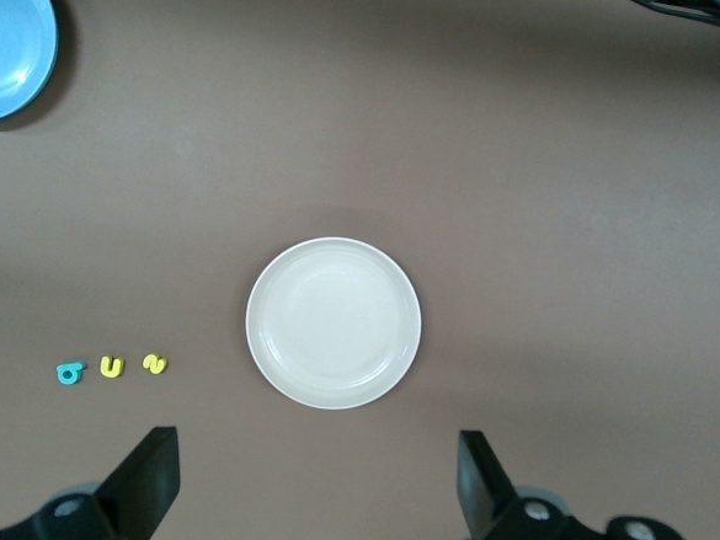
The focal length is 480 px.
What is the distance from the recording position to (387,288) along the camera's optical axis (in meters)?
0.55

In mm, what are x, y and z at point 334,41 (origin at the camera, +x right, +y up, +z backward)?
(-30, 261, -540)

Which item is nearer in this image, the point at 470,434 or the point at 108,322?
the point at 470,434

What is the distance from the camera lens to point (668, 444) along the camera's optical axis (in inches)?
22.48

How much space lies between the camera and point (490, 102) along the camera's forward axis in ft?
1.78

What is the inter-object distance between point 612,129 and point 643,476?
415mm

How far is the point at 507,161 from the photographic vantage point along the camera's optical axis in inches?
21.57

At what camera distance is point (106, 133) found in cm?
55.1

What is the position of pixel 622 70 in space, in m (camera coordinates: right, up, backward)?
(0.298, 0.227, -0.539)

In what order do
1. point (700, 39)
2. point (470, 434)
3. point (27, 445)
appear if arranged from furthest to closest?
point (27, 445) > point (700, 39) > point (470, 434)

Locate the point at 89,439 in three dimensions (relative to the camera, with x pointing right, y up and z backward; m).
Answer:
(-0.335, -0.210, -0.581)

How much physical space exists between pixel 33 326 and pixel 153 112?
29.8 centimetres

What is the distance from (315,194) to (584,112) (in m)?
0.32

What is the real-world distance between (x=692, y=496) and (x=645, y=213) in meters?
0.35

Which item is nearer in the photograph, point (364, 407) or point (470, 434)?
point (470, 434)

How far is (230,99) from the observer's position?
1.791ft

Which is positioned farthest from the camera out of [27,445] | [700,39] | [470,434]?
[27,445]

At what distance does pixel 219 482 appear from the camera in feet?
1.91

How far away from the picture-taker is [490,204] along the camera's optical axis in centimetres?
55.2

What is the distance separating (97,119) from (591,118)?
1.878 feet

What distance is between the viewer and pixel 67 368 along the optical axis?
1.862 ft

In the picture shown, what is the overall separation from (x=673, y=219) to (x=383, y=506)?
1.587 feet
